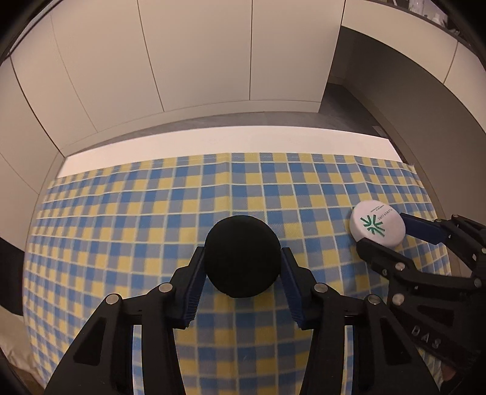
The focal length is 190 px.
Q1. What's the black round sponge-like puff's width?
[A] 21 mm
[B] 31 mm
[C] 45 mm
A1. [C] 45 mm

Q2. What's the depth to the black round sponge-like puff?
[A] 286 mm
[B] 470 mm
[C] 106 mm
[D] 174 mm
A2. [C] 106 mm

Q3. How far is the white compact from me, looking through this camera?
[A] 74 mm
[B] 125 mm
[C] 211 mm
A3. [B] 125 mm

